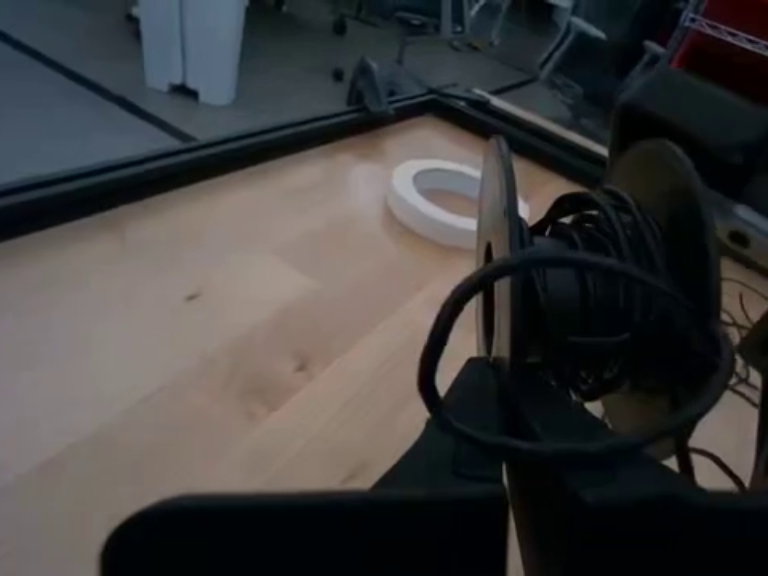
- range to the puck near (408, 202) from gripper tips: 286 mm.
